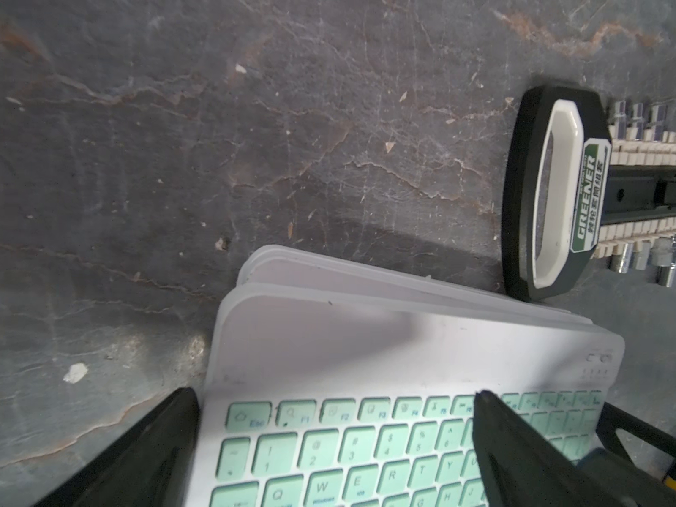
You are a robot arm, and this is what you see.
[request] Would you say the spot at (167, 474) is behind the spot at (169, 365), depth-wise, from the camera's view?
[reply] nope
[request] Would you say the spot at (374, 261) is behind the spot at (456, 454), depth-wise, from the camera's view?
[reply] yep
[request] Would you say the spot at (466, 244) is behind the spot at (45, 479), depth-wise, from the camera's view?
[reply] yep
